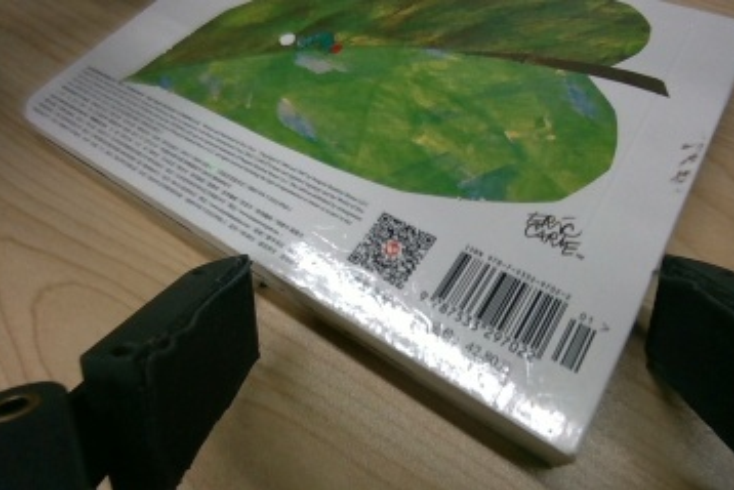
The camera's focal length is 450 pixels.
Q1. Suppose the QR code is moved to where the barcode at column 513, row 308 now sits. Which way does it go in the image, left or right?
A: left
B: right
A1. B

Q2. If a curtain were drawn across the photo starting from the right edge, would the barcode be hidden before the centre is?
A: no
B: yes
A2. B

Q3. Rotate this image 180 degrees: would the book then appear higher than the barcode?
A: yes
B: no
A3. B

